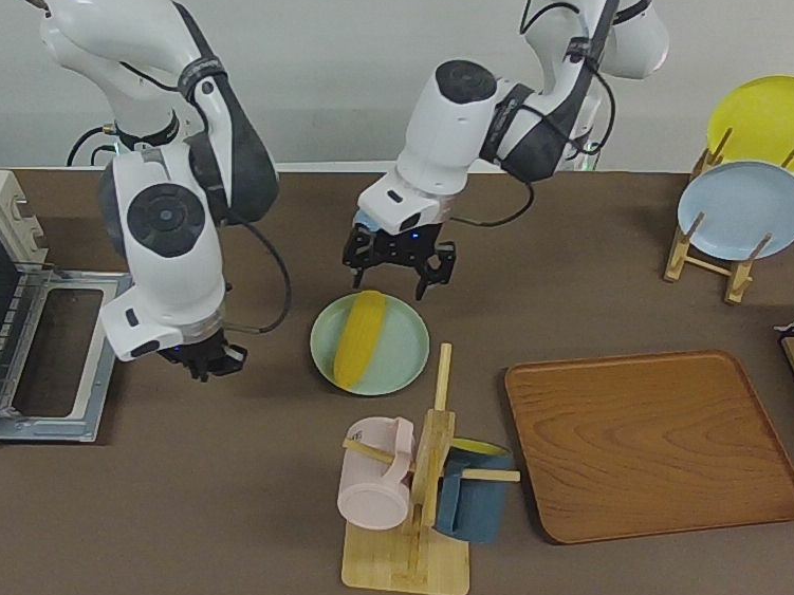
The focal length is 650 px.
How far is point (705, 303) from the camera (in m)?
1.079
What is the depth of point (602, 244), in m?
1.144
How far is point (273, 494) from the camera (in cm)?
88.2
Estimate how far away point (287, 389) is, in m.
0.973
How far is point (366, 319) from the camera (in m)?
0.995
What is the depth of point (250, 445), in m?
0.923
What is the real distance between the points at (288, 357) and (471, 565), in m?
0.395
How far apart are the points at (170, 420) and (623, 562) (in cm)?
64.3
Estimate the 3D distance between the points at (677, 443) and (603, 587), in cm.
24.2
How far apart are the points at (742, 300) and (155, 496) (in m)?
0.969
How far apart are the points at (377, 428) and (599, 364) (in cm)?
43.7
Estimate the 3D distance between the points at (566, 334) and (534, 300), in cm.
7.6
